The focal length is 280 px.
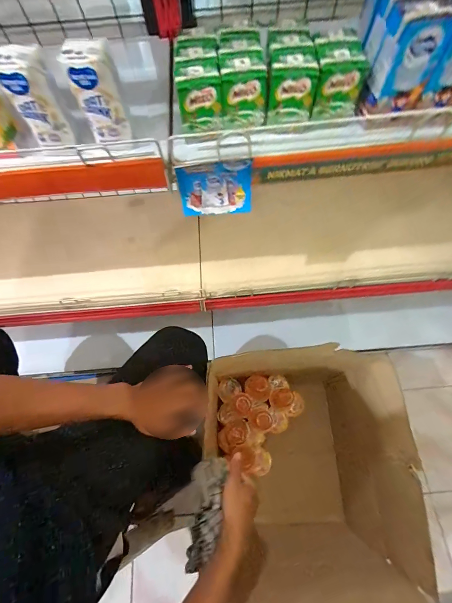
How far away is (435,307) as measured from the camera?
3.011 feet

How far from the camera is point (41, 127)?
33.4cm

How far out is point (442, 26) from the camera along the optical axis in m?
0.278

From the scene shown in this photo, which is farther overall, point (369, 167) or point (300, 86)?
point (369, 167)

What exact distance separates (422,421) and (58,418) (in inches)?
42.15

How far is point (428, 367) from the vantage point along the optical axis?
987mm

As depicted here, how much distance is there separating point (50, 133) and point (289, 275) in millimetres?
519

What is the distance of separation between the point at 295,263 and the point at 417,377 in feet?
2.237

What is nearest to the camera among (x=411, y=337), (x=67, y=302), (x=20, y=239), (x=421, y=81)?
(x=421, y=81)

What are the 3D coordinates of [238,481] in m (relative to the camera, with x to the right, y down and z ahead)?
(0.023, 0.324, 0.510)

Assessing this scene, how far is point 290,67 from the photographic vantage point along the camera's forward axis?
12.65 inches

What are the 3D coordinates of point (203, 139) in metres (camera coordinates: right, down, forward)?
(-0.029, -0.208, 0.363)

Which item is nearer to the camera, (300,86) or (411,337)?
(300,86)

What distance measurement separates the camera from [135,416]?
1.423ft

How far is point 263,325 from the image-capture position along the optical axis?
96.9 centimetres

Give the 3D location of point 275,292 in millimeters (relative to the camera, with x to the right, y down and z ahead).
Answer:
(119, -21, 675)

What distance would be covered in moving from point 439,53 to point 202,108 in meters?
0.257

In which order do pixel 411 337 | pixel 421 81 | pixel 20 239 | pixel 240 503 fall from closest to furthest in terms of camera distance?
pixel 421 81
pixel 240 503
pixel 20 239
pixel 411 337

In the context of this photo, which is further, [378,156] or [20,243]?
[20,243]

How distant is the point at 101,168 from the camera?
35.3 centimetres

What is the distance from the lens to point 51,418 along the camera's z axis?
0.371 metres

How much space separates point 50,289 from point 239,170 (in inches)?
22.40

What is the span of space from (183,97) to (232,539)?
0.615 metres
